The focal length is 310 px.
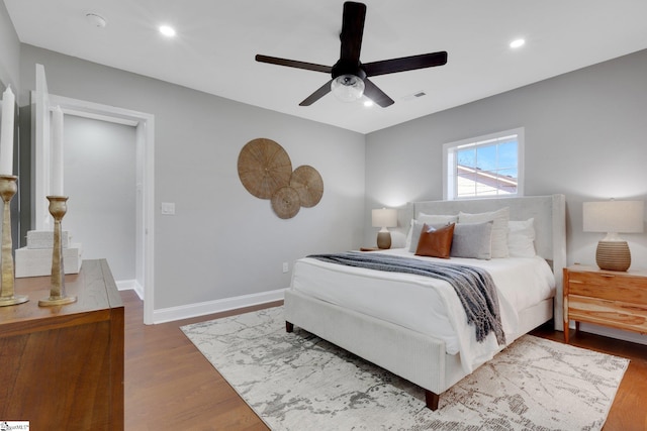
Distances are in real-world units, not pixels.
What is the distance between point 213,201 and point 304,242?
1.44 m

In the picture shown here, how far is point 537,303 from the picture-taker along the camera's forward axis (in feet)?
8.99

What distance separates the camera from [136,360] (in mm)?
2396

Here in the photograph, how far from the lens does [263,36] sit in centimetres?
247

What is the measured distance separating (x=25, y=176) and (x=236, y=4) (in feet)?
6.68

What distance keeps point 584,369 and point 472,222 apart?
152 cm

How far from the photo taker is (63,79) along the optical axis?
2738mm

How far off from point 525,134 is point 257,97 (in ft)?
10.1

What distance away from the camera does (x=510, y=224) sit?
3.27 m

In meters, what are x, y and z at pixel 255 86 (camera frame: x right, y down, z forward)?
(-0.74, -1.41, 3.37)

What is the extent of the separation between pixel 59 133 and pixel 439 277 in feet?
6.58

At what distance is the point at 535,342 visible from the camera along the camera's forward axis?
8.93ft

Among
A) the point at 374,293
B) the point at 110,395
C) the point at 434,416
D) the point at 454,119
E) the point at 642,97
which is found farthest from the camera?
the point at 454,119

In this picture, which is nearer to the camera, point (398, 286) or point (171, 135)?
point (398, 286)

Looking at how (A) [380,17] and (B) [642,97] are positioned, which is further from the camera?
(B) [642,97]

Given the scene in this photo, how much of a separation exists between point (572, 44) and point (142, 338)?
178 inches

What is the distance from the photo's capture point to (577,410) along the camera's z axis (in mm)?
1764

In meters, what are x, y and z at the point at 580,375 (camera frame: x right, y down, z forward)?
(1.78, 1.11, 2.14)

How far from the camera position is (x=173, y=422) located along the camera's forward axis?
66.6 inches

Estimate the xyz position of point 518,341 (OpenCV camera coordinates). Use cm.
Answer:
(173, 112, 274)

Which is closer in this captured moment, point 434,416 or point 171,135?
point 434,416

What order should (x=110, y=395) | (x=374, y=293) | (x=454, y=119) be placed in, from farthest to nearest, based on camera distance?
(x=454, y=119) → (x=374, y=293) → (x=110, y=395)

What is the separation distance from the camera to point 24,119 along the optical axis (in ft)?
7.68
